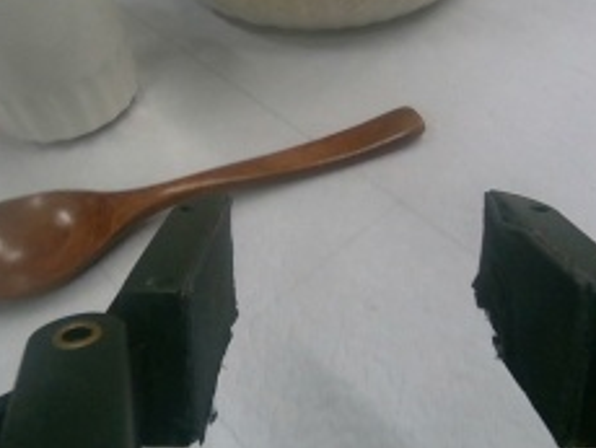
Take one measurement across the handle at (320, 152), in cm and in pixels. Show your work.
Real size ~ 9.9 cm
Opposite edges: (174, 199), (421, 121)
Size in pixels = sqrt((421 - 174)**2 + (199 - 121)**2) = 259 px
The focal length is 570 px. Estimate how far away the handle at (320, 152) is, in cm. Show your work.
Distance = focal length * real size / size in pixels = 570 * 9.9 / 259 = 21.8 cm
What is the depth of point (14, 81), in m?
0.20
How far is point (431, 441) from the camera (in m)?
0.15
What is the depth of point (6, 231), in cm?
18.9
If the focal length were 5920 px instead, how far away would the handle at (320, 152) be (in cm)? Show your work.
Distance = focal length * real size / size in pixels = 5920 * 9.9 / 259 = 226.3 cm
